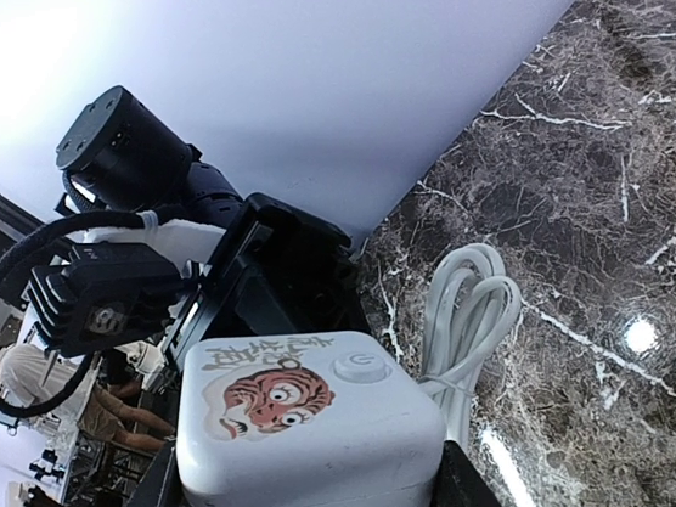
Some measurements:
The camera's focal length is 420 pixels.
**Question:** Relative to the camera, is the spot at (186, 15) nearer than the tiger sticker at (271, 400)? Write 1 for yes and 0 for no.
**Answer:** 0

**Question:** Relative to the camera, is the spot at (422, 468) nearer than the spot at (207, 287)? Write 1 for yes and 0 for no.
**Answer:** 1

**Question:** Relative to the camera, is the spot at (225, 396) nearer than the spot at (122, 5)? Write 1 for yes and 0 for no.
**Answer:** 1

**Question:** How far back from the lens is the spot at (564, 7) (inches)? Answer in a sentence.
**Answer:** The spot at (564, 7) has a depth from the camera of 22.7 in.

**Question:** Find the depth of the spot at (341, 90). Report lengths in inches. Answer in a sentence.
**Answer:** Looking through the camera, the spot at (341, 90) is about 24.8 in away.

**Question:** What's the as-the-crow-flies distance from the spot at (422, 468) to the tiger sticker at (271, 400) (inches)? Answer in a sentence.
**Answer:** Measured point to point, the spot at (422, 468) and the tiger sticker at (271, 400) are 1.4 in apart.

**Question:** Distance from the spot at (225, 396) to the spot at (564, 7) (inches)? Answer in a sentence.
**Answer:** distance from the spot at (564, 7) to the spot at (225, 396) is roughly 31.6 in

